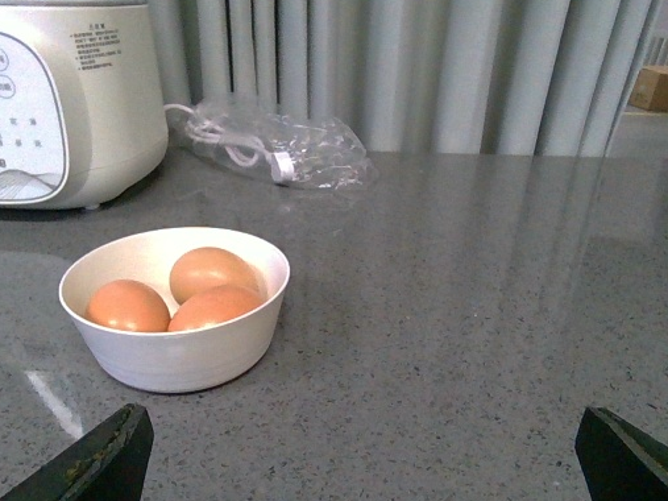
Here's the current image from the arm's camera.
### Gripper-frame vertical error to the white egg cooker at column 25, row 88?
0.6 inches up

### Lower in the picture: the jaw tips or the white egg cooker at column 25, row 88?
the jaw tips

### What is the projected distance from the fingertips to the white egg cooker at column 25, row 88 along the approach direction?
13.2 inches

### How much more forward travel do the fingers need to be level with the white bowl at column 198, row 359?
4.8 inches

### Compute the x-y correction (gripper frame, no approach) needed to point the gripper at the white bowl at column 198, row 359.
2.4 inches left and 2.9 inches down

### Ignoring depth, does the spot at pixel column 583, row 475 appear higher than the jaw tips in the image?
no

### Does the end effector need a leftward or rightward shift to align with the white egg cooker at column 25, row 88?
left

